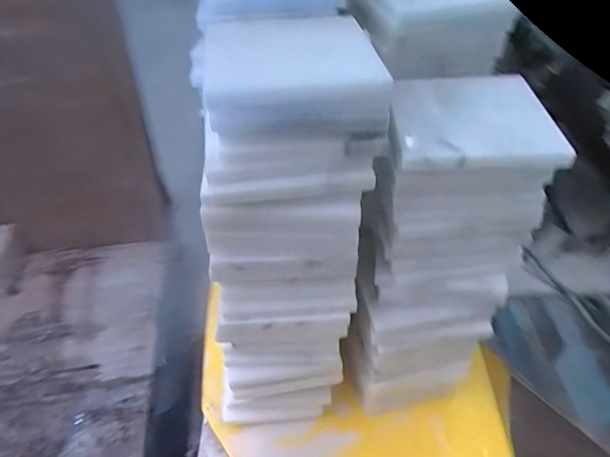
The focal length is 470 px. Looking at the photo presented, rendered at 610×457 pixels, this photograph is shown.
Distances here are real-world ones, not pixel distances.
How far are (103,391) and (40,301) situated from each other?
0.369m

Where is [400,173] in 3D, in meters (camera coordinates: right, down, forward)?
(0.060, -0.035, 0.296)

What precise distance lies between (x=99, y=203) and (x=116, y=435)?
0.793m

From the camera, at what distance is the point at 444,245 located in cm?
33.7

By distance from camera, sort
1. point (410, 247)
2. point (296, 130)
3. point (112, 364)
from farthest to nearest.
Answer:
point (112, 364) → point (410, 247) → point (296, 130)

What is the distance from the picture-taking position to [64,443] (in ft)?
3.312

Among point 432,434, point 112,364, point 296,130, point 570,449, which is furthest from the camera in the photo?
point 112,364

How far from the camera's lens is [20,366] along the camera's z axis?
1161 mm

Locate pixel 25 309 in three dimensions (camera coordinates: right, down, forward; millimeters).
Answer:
(-756, 221, 1278)

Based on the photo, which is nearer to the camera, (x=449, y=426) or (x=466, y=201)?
(x=466, y=201)

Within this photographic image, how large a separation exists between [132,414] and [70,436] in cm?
13.0

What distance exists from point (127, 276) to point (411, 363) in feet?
3.690

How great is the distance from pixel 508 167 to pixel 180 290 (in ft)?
3.977

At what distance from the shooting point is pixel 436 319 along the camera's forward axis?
38.4 cm

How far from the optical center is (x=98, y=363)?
1149 mm

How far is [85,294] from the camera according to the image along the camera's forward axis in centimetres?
132.8

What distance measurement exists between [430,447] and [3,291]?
1.257m

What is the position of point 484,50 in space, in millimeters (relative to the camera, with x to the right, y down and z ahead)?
(142, -141, 374)

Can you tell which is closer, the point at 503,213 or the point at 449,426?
the point at 503,213

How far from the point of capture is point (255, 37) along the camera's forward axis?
317 mm

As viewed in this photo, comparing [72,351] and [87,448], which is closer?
[87,448]

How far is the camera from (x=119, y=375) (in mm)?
1119

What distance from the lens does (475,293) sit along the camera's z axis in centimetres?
37.2
